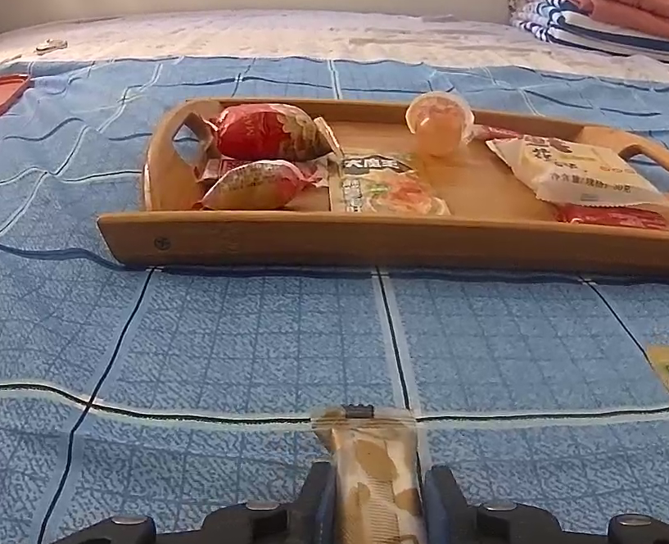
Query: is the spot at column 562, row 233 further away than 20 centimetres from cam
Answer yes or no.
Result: Yes.
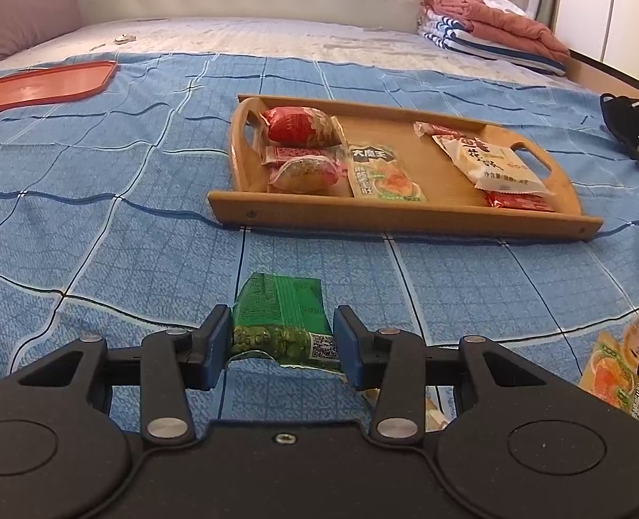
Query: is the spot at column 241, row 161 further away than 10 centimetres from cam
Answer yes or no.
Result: Yes.
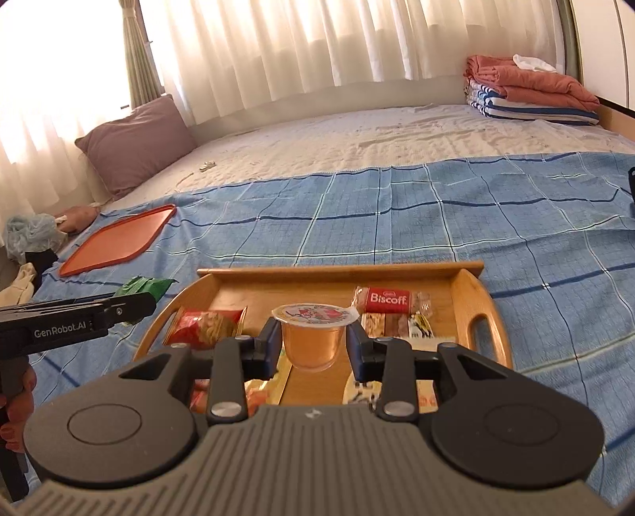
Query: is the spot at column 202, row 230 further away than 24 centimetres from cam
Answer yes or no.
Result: Yes.
